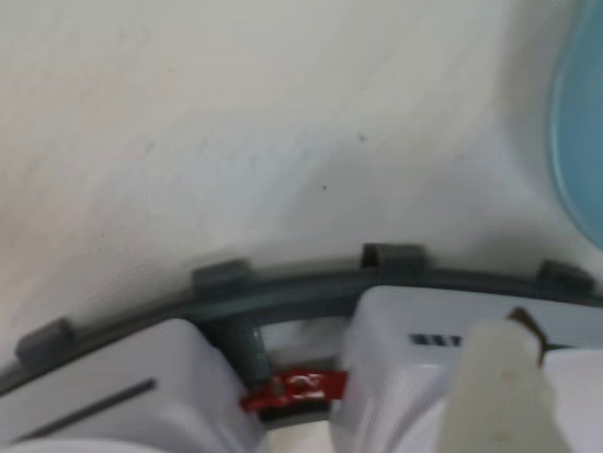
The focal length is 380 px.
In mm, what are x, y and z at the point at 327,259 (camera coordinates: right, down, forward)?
(8, 10, 115)

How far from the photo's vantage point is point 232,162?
0.100 m

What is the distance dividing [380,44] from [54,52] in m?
0.077

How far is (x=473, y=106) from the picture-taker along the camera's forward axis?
0.104 m

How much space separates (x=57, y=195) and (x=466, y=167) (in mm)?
112

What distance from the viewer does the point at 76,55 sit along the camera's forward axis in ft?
0.282

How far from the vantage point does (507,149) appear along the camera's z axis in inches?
4.34

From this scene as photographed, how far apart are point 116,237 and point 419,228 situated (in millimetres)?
87

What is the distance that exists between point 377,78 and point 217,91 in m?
0.040

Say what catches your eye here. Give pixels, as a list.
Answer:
- red coupler [291,391]
- track [269,293]

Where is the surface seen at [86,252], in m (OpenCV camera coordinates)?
(-0.062, 0.008, 0.104)

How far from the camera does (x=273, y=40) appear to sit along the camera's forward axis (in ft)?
0.299

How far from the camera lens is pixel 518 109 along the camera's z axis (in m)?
0.106

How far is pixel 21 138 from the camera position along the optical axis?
0.297 feet

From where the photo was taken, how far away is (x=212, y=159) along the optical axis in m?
0.099
